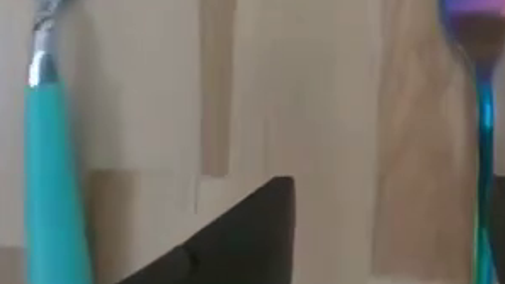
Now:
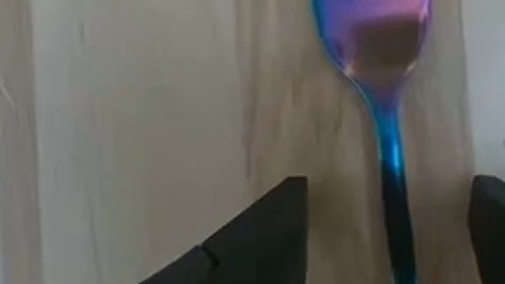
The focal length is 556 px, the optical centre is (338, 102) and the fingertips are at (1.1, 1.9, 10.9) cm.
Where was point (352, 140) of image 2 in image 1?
[458, 97]
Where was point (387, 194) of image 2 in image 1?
[480, 141]
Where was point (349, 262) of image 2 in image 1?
[446, 187]
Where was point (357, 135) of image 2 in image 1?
[461, 94]
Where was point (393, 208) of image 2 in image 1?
[483, 152]
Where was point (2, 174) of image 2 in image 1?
[206, 89]
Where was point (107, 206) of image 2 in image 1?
[277, 124]
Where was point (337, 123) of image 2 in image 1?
[448, 82]
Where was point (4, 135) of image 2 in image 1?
[211, 63]
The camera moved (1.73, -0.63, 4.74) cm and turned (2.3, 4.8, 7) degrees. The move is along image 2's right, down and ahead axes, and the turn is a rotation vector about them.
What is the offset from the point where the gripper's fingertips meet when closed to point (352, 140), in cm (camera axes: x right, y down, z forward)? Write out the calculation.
Match in image 1: (458, 97)
Lens distortion: small
Corrected for the turn = (458, 97) rotated by (-2.3, -4.8, -7) degrees = (410, 108)
Parallax in x = 410 - 352 = 58 px
Pixels from centre = 410 - 338 = 72 px
Depth = (focal length * move right - pixels from centre * move ahead) / parallax = (556 * 1.73 - 72 * 4.74) / 58 = (961.88 - 341.28) / 58 = 620.6 / 58 = 10.7 cm
Right of the camera = (x - centre x) * depth / focal length = (352 - 338) * 10.7 / 556 = 0.3 cm
Down from the camera = (y - centre y) * depth / focal length = (140 - 102) * 10.7 / 556 = 0.7 cm
From the fingertips = (right, down, depth) - fingertips = (0.3, 0.7, 10.7) - (1.1, 1.9, 10.9) = (-0.8, -1.2, -0.2) cm
Between the fingers? maybe
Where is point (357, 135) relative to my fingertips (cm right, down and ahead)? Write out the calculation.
Match in image 1: (461, 94)
Lens distortion: small
Corrected for the turn = (461, 94) rotated by (-2.3, -4.8, -7) degrees = (412, 104)
Parallax in x = 412 - 357 = 55 px
Pixels from centre = 412 - 338 = 74 px
Depth = (focal length * move right - pixels from centre * move ahead) / parallax = (556 * 1.73 - 74 * 4.74) / 55 = (961.88 - 350.76) / 55 = 611.12 / 55 = 11.1 cm
Right of the camera = (x - centre x) * depth / focal length = (357 - 338) * 11.1 / 556 = 0.4 cm
Down from the camera = (y - centre y) * depth / focal length = (135 - 102) * 11.1 / 556 = 0.7 cm
From the fingertips = (right, down, depth) - fingertips = (0.4, 0.7, 11.1) - (1.1, 1.9, 10.9) = (-0.7, -1.2, 0.2) cm
Between the fingers? maybe
